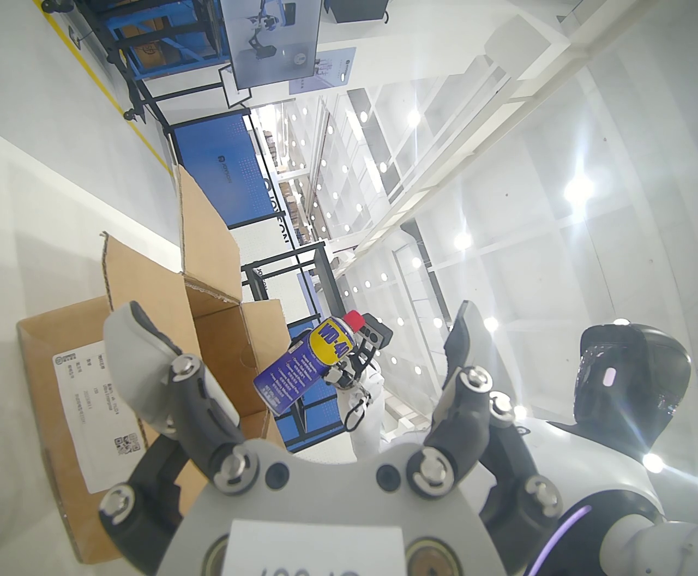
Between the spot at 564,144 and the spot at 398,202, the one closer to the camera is the spot at 564,144.
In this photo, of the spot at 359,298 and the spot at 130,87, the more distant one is the spot at 359,298.
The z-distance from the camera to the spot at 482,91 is 3.87 m.
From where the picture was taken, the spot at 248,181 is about 3.23 m away.
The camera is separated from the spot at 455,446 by 0.06 m.
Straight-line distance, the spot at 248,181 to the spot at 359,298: 4.75 m.
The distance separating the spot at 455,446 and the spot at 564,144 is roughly 5.70 m.
